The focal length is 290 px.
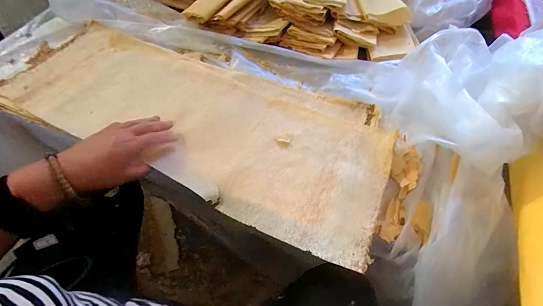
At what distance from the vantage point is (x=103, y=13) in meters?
0.707

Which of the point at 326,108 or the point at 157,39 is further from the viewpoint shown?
the point at 157,39

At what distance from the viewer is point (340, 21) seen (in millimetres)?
689

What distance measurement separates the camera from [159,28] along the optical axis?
0.711 metres

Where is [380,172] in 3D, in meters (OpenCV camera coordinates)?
(0.188, 0.033, 0.492)

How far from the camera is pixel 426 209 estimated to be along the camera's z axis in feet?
1.637

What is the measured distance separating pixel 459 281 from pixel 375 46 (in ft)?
1.698

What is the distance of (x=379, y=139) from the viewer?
0.516 metres

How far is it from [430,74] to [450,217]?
22.9 cm

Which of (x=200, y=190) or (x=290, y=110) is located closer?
(x=200, y=190)

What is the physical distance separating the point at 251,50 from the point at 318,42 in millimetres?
158

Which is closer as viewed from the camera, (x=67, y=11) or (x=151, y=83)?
(x=151, y=83)

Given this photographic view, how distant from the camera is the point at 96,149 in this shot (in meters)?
0.441

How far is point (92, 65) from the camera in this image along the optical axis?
637mm

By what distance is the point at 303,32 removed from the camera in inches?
27.05

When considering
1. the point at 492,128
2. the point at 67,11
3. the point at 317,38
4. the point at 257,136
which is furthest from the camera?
the point at 67,11

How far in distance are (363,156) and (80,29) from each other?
0.718 metres

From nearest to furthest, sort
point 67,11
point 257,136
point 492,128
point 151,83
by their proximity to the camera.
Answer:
point 492,128 < point 257,136 < point 151,83 < point 67,11

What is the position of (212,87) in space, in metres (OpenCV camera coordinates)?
(-0.123, -0.139, 0.623)

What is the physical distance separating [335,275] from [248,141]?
0.277 metres

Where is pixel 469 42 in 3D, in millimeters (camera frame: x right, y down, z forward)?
(378, -210, 526)

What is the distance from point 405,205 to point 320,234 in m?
0.162

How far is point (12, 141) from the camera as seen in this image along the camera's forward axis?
69.1 centimetres
